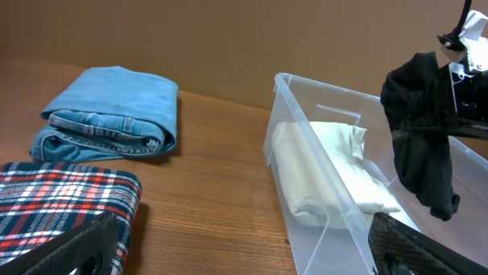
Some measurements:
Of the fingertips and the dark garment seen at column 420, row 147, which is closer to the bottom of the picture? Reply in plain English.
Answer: The fingertips are closer to the bottom edge than the dark garment seen at column 420, row 147.
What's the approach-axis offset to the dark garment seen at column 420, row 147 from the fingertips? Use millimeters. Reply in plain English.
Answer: Ignoring sideways offset, the dark garment seen at column 420, row 147 is ahead of the fingertips along the gripper's pointing direction by 197 mm.
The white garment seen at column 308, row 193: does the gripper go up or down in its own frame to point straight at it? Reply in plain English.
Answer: In the end effector's frame, the vertical direction toward the white garment seen at column 308, row 193 is down.
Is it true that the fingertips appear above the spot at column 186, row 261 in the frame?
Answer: Yes.
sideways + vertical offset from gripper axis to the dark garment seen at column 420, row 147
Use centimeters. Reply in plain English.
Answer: In the gripper's frame, pointing the fingers straight at the dark garment seen at column 420, row 147 calls for a shift of 20.6 cm to the right and 7.8 cm down.
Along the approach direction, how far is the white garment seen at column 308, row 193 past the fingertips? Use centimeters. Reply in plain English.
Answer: The approach depth from the fingertips to the white garment seen at column 308, row 193 is about 15.8 cm.
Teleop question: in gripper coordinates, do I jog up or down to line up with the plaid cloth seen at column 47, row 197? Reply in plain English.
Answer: In the gripper's own frame, the vertical direction toward the plaid cloth seen at column 47, row 197 is down.
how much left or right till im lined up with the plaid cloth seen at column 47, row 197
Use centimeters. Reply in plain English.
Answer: The left/right gap between the gripper fingers and the plaid cloth seen at column 47, row 197 measures 17.2 cm to the left.
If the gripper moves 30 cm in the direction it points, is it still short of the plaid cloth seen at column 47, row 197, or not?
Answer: no
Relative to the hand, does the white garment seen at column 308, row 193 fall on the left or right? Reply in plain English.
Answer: To center on the white garment seen at column 308, row 193, the arm must translate right.
